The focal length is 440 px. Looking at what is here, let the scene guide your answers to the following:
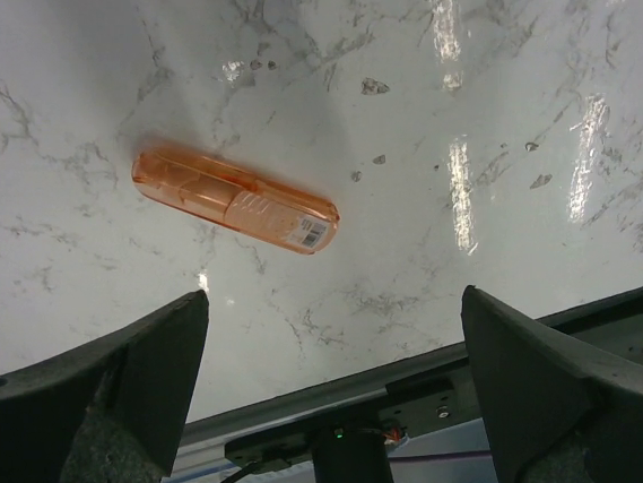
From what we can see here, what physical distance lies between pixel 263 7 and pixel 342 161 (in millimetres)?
67

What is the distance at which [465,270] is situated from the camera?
0.26 m

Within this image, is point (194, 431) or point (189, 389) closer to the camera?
point (189, 389)

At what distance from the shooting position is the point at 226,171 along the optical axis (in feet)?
0.57

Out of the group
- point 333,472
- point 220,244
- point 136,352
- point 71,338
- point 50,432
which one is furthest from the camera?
point 333,472

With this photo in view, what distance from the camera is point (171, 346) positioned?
0.12 meters

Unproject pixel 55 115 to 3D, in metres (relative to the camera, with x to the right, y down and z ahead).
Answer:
(-0.090, -0.043, 0.153)

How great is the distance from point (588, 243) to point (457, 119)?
0.456 feet

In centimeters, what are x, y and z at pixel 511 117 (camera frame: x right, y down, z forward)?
(8.0, -5.2, 18.2)

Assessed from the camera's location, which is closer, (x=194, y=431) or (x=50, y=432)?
(x=50, y=432)

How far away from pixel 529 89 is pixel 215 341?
0.689 ft

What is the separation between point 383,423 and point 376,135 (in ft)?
0.91

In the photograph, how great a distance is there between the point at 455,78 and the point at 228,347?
0.20 meters

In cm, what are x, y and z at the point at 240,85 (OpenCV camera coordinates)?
(-2.8, -5.4, 15.5)

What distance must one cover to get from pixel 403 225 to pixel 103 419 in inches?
6.40

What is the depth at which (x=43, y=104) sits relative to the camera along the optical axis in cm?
15.0

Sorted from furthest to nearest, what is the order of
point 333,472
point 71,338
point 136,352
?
point 333,472 > point 71,338 > point 136,352

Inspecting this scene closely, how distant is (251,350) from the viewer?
0.28 metres

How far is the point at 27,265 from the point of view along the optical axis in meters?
0.20

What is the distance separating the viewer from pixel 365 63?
156mm

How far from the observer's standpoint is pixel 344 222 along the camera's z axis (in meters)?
0.21

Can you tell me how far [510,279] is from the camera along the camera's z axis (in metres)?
0.27
